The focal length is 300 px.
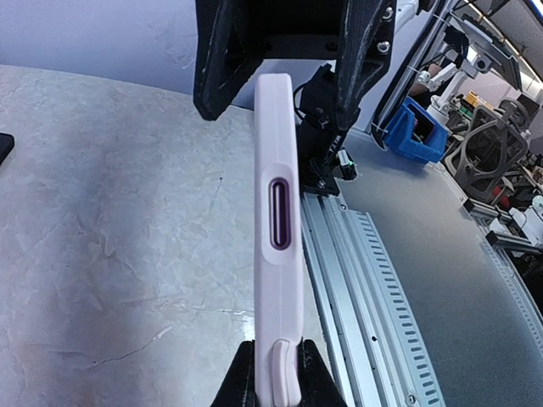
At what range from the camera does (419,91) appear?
1140 mm

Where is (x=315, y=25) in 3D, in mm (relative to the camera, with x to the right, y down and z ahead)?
(24, -101, 148)

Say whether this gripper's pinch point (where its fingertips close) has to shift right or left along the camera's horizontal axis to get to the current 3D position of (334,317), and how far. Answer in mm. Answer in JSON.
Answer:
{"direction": "right", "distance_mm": 63}

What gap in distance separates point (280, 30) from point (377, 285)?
30.2 cm

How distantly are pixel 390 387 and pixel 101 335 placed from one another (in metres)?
0.265

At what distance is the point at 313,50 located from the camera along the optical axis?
0.520 ft

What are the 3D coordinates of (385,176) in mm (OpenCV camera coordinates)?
(231, -56, 582)

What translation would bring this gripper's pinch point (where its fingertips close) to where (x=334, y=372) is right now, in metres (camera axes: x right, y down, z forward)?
(0.055, 0.102, 0.144)

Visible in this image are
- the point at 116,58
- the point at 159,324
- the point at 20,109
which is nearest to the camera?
the point at 159,324

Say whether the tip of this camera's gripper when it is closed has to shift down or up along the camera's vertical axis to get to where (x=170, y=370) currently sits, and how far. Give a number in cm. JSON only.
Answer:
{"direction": "down", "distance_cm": 7.4}

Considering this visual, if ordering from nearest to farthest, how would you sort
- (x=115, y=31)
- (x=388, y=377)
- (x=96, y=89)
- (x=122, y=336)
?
(x=122, y=336)
(x=388, y=377)
(x=96, y=89)
(x=115, y=31)

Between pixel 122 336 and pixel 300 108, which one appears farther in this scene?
pixel 300 108

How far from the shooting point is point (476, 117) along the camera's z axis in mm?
1825

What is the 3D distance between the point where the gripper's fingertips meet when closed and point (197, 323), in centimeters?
16.0

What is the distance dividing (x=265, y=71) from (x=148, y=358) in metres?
0.591

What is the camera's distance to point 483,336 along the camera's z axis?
33.9 centimetres

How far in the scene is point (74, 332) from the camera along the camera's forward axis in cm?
18.0

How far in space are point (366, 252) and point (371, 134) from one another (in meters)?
0.450

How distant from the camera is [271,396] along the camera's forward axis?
0.199ft

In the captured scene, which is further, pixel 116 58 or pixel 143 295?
pixel 116 58

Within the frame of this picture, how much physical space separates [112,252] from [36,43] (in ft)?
1.914

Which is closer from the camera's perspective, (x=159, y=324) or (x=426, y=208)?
(x=159, y=324)

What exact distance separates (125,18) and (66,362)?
598mm

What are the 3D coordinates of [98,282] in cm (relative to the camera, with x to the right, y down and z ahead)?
(-14.8, 6.7, 22.0)

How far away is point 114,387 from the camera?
0.165 m

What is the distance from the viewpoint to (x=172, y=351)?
0.206 m

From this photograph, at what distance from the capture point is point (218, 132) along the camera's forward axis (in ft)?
1.543
